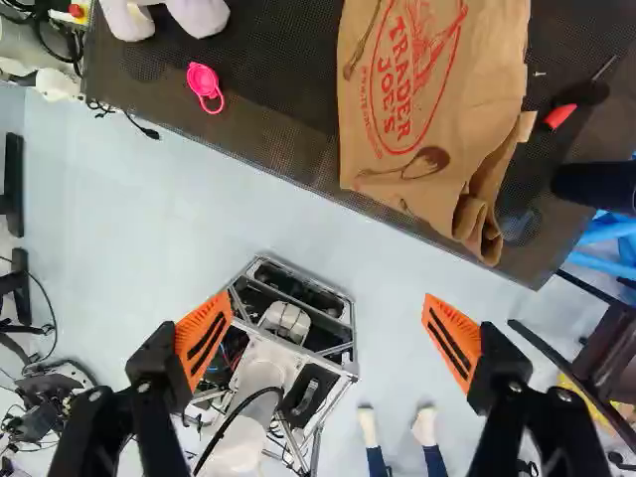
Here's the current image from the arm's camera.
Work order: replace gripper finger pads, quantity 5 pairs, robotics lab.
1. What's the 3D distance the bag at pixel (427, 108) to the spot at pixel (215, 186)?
115.2 centimetres.
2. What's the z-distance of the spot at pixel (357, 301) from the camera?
131.7 centimetres.
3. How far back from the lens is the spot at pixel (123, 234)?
130.5 centimetres.
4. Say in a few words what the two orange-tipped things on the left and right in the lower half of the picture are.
Gripper fingers
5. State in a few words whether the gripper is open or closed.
It is open.
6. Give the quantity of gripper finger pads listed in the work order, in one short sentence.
The work order lists 5 pairs.
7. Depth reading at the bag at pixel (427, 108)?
25.4 centimetres.
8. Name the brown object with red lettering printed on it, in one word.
Bag
